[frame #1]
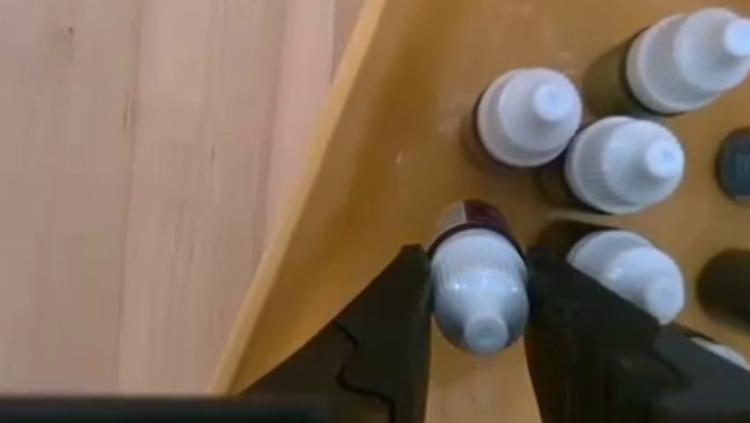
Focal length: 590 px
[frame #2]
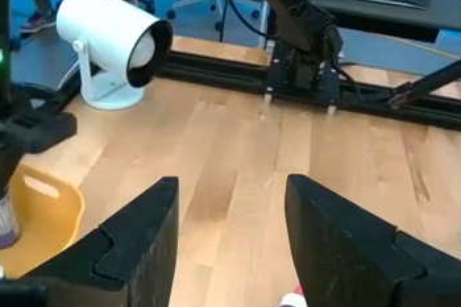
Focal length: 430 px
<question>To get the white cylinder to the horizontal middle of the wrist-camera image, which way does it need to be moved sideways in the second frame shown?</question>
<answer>right</answer>
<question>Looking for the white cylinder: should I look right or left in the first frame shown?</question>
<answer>right</answer>
